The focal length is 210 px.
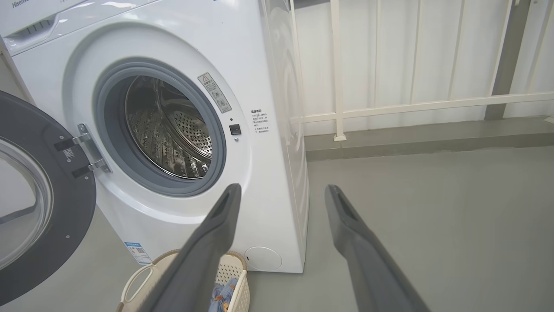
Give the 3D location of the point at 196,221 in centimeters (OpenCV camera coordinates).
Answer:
(-20.9, 17.3, 57.1)

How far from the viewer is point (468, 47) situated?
947 mm

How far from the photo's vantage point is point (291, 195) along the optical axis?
48.7cm

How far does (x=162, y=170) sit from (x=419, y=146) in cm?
119.7

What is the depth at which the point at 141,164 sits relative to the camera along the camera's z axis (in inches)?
22.44

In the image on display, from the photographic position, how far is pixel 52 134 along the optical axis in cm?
44.9

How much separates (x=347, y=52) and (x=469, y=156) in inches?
30.45

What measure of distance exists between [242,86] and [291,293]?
1.768ft

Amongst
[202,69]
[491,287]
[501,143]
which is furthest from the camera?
[501,143]

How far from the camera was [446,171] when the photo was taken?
0.920m

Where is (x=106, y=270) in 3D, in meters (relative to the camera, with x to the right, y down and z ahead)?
(-0.614, 0.415, 0.758)

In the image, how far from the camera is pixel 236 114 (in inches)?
16.83

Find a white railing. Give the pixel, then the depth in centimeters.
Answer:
(411,106), 108.9 centimeters

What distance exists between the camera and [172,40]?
383 millimetres

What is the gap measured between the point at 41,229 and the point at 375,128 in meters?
1.435

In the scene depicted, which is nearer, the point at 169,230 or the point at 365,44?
the point at 169,230

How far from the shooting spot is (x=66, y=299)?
670mm
